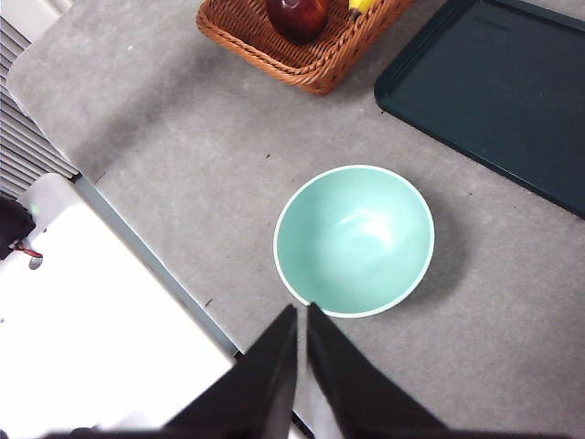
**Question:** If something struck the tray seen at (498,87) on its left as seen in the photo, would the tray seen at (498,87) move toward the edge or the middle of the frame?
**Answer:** the edge

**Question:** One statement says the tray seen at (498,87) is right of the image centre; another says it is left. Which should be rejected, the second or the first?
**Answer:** the second

